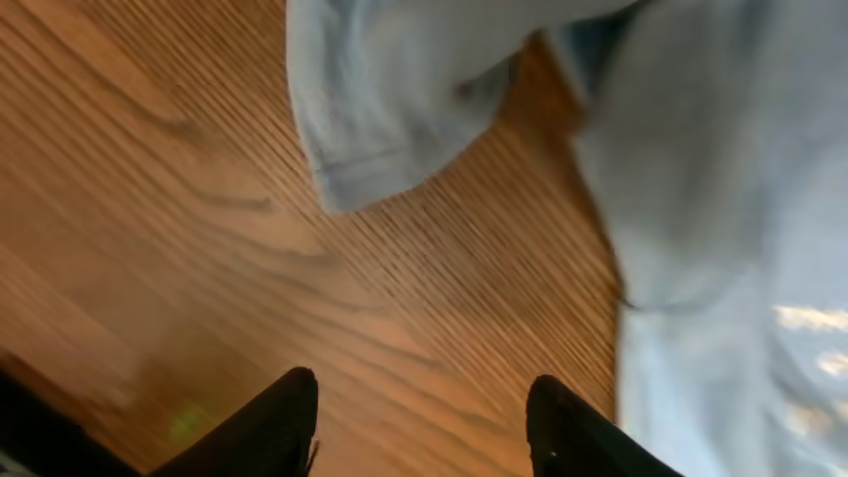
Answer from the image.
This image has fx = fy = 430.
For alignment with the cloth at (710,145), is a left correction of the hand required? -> no
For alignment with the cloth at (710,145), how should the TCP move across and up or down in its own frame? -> 3.5 in right / 1.6 in up
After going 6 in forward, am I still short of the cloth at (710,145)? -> no
